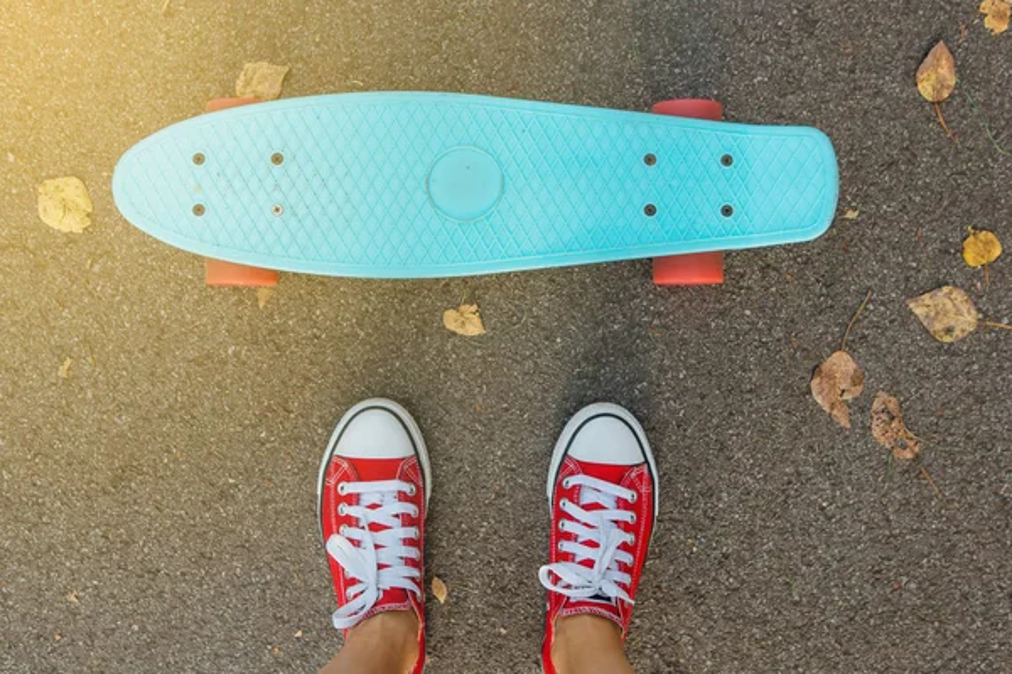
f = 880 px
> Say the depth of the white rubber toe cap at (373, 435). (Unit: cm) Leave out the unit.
77.3
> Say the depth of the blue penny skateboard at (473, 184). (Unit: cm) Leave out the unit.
68.4
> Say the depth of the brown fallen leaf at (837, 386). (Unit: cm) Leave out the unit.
77.6
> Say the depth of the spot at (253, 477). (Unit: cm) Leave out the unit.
78.9
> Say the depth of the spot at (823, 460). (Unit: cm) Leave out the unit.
78.2
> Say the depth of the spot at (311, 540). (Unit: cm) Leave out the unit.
79.4
